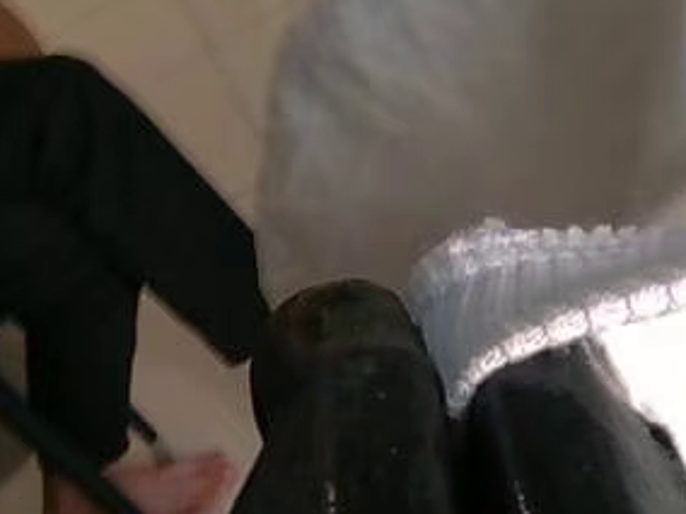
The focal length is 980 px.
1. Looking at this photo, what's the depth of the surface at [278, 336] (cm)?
8.3 cm
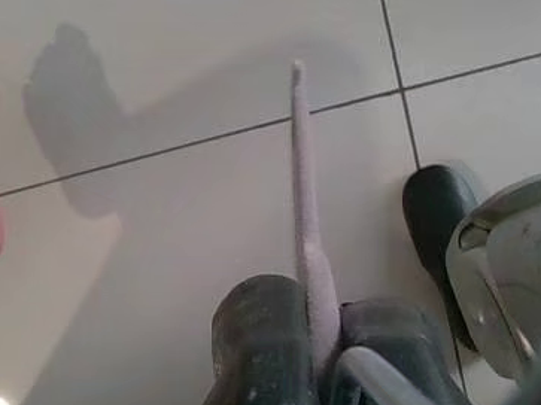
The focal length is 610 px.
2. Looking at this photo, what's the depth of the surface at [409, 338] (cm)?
7.5 cm
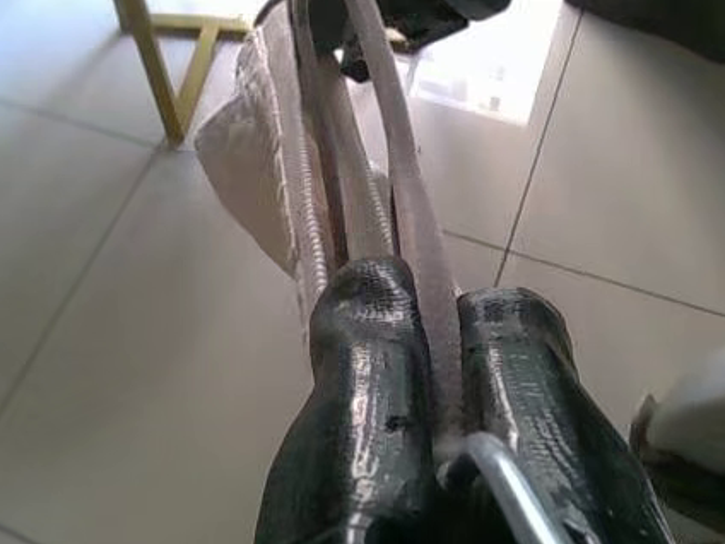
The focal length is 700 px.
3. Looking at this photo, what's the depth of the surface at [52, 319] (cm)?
97.0 cm
